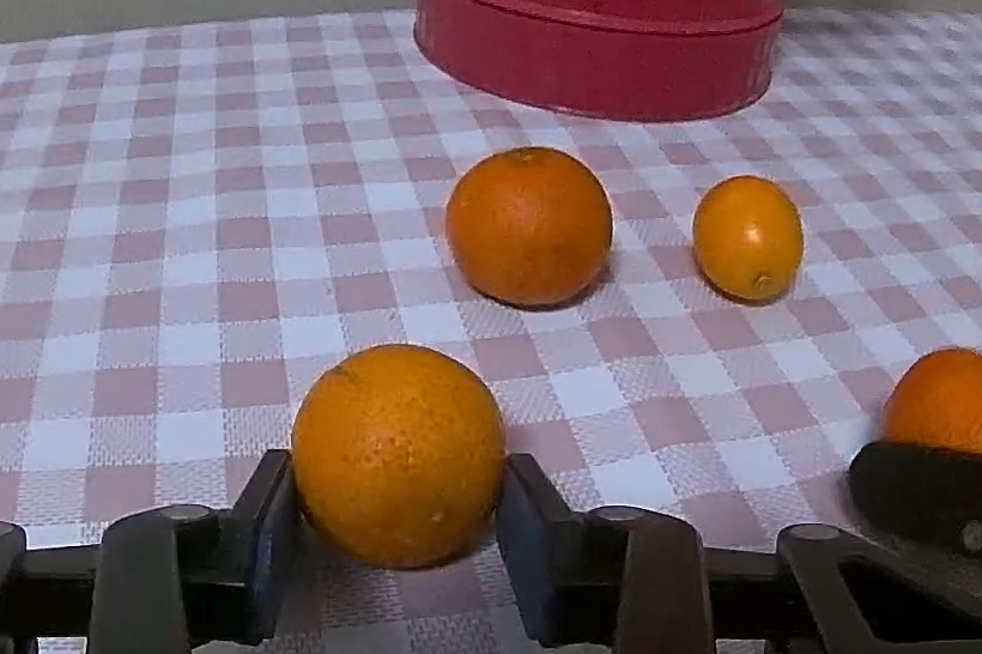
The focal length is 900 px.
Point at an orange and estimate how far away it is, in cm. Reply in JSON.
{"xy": [398, 444], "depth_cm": 13.5}
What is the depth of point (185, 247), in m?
0.246
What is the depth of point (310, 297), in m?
0.229
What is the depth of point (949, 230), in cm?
26.2
